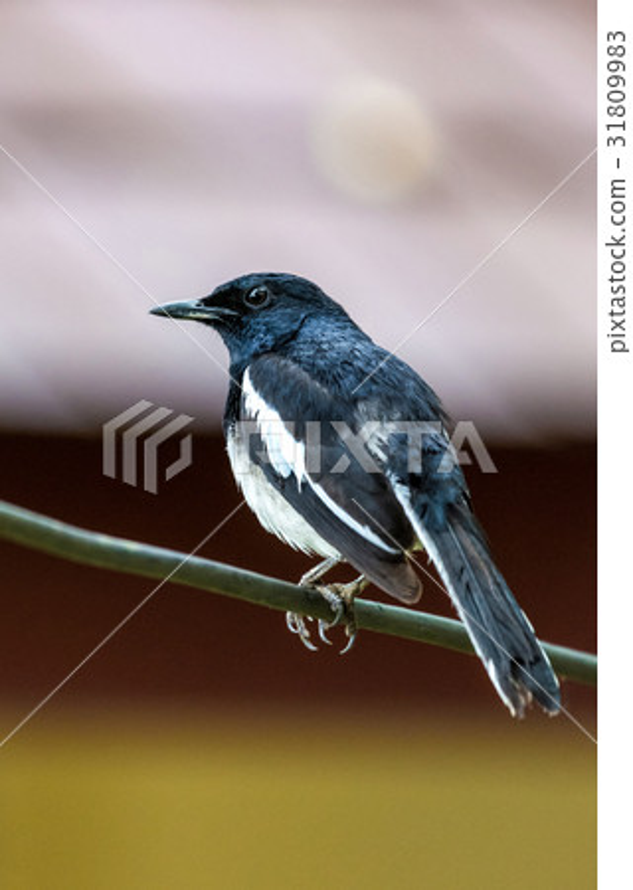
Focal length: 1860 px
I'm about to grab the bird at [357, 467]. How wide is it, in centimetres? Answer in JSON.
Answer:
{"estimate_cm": 7}
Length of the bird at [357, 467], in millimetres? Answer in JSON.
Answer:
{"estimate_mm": 175}
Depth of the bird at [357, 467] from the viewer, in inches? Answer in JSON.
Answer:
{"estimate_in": 23}
